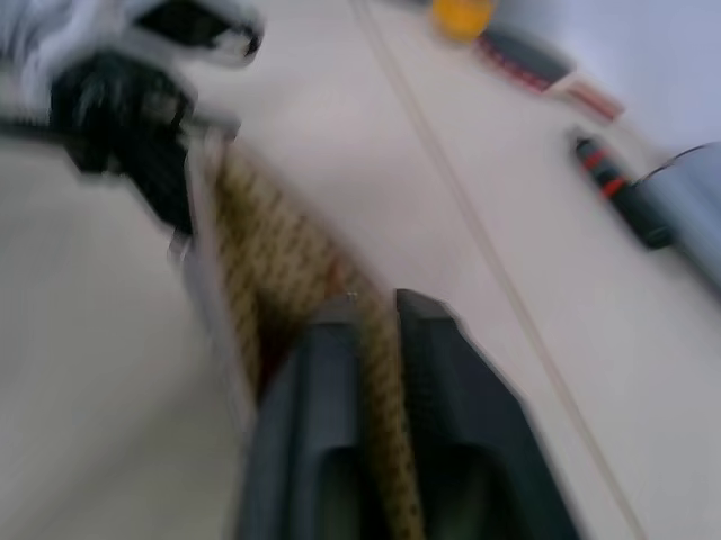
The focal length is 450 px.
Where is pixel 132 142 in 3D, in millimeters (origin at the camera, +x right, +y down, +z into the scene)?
(-88, -50, 174)

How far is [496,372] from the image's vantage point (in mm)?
69

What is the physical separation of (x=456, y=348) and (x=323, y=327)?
0.86 inches

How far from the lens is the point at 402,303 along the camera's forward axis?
8.4 cm

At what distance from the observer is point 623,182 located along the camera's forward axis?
41.6cm

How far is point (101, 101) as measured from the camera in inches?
6.60

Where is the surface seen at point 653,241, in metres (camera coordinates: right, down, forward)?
(0.264, -0.025, 0.389)

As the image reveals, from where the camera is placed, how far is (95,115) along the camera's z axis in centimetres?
17.0

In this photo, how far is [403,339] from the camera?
0.081m

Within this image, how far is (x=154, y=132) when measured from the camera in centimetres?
17.6

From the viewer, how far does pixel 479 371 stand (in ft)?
0.225

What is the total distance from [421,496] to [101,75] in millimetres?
182

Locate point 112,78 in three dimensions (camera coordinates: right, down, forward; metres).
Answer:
(-0.093, -0.073, 0.168)

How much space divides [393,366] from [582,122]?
1.734 feet

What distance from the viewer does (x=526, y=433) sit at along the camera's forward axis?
0.205 ft
